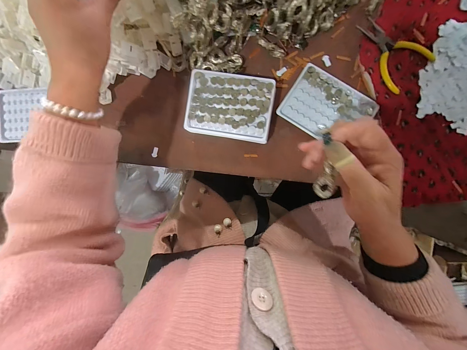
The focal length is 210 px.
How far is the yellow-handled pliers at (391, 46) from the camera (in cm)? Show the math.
Edges: (357, 26), (434, 60)
True size across the line of sight ≈ 12.6 cm
Size in the image = √((434 − 357)² + (60 − 26)²) = 84 px
Distance = focal length × true size ÷ size in the image = 210 × 12.6 ÷ 84 = 31.5 cm
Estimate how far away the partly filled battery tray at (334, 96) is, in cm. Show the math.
Edges: (301, 71), (374, 117)
True size across the line of sight ≈ 13.7 cm
Size in the image = √((374 − 301)² + (117 − 71)²) = 86 px
Distance = focal length × true size ÷ size in the image = 210 × 13.7 ÷ 86 = 33.5 cm
